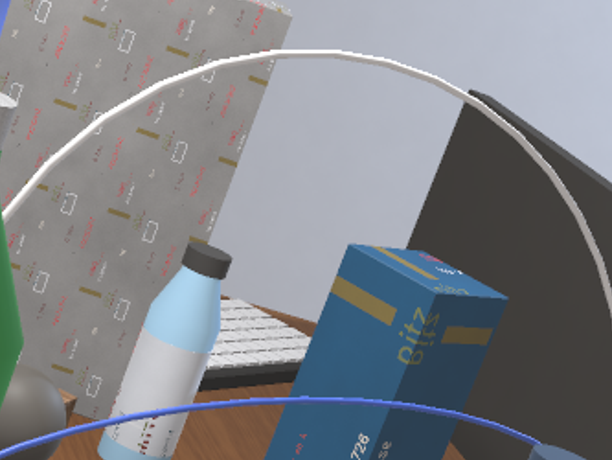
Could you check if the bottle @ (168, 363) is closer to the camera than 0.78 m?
nope
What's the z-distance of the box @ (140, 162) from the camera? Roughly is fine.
1.4 m
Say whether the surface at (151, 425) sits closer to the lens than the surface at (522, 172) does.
yep
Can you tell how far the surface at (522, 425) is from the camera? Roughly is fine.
1.6 m
